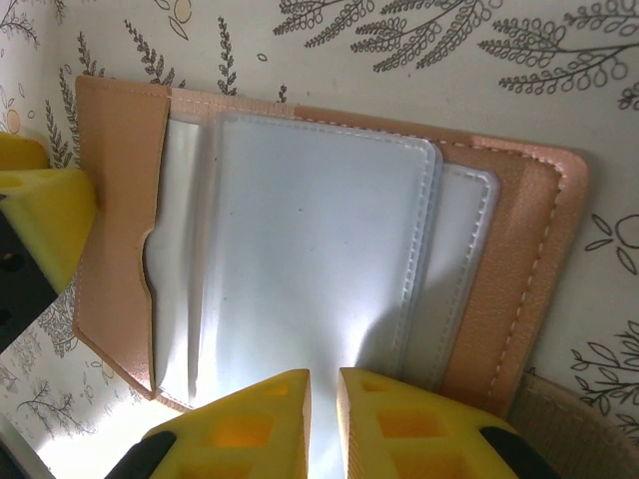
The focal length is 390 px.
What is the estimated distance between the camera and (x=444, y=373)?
83 mm

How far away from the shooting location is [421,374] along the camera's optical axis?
86 millimetres

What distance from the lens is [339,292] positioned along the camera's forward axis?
9.4 centimetres

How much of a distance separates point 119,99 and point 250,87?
57 millimetres

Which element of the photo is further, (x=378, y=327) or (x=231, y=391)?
(x=231, y=391)

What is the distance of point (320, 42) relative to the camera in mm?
88

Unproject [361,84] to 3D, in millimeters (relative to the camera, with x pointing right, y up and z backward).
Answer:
(8, 33, -84)

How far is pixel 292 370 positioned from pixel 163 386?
0.264 ft

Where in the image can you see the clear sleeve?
(319, 230)

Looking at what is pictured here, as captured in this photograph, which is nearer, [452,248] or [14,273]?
[452,248]

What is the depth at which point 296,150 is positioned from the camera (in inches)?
3.71

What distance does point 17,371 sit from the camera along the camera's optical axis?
0.23m

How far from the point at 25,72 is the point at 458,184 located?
18.8cm

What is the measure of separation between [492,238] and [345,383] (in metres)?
0.04

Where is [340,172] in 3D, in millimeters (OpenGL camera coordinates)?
(4, 15, -88)

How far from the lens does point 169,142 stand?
119mm

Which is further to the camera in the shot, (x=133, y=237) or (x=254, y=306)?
(x=133, y=237)

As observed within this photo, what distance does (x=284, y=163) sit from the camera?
9.7 centimetres
